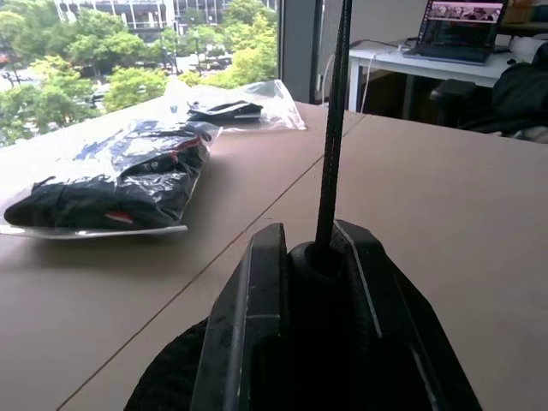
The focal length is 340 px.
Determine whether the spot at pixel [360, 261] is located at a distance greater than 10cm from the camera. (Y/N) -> N.
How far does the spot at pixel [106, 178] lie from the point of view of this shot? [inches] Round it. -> 12in.
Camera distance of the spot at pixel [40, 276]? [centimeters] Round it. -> 26cm.
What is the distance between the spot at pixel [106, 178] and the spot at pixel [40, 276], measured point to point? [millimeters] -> 96mm.
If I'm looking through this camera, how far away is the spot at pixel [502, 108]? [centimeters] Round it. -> 88cm.
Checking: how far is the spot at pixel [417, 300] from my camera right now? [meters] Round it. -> 0.07m.
